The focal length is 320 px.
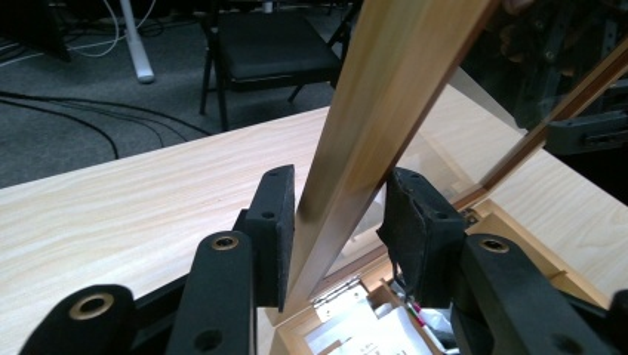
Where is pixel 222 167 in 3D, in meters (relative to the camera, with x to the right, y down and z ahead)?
(-0.104, -0.010, 0.373)

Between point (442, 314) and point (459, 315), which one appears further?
point (442, 314)

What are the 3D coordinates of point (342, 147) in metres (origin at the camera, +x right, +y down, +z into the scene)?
(0.008, -0.008, 0.083)

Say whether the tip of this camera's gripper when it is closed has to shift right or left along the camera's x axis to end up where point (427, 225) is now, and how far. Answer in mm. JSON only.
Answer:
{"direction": "right", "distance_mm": 17}

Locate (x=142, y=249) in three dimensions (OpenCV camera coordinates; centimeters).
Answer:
(-15.4, 6.6, 29.1)

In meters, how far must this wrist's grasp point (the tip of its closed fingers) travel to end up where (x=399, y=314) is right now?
0.14

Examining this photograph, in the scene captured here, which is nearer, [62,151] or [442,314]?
[442,314]

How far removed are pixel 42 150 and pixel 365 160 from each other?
1.45 metres

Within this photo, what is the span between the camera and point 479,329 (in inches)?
2.77

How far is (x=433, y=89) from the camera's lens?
2.93 inches

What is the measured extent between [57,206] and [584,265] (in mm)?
558

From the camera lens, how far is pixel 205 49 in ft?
5.93

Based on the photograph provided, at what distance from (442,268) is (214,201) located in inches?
11.53

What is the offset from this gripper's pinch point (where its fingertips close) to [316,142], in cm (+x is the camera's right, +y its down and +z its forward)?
(-0.6, -5.2, 31.9)

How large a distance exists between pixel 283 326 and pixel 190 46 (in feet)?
6.32

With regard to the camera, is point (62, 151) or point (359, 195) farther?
point (62, 151)

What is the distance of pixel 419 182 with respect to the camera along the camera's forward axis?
0.09m

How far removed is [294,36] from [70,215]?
976mm

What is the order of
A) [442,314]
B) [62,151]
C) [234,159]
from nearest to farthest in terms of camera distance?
[442,314]
[234,159]
[62,151]

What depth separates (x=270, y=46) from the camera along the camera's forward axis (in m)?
1.03

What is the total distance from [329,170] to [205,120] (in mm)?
1405

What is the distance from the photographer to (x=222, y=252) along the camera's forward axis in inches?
2.63

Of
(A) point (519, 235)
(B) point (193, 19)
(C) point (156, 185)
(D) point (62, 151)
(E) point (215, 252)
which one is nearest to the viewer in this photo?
(E) point (215, 252)

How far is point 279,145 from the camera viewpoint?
41.6 cm

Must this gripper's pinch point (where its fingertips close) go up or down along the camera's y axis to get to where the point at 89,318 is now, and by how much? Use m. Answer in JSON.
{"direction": "down", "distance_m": 0.017}

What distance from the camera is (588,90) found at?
8.06 inches

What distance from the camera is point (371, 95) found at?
0.07 m
